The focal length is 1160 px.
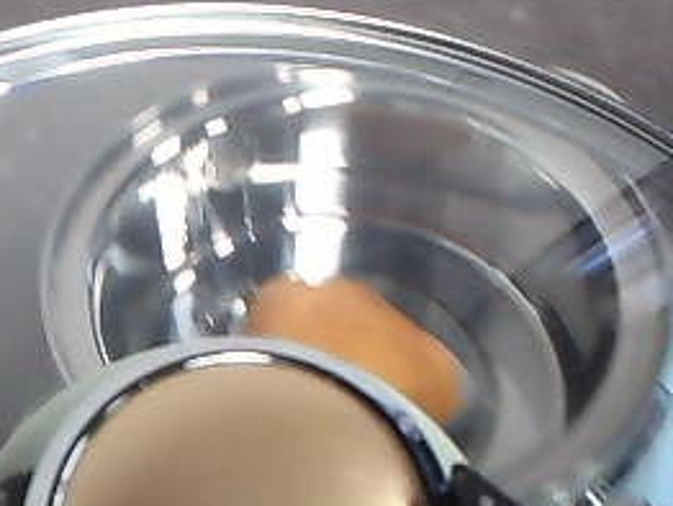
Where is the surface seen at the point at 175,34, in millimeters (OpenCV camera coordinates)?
(-29, -40, 213)

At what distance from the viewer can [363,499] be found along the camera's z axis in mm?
112

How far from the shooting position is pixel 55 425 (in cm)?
12.3

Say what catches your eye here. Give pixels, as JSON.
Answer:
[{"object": "potato", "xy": [350, 335]}]

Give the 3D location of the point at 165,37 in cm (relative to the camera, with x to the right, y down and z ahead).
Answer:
(-3.1, -4.0, 21.2)

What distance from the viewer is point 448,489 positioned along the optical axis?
0.12 meters

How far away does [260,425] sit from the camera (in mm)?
115

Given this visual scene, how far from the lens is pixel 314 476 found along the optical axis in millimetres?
112

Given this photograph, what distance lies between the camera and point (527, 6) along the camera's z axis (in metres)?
0.75

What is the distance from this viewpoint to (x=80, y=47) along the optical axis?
0.21 metres

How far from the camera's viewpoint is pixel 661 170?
0.22m
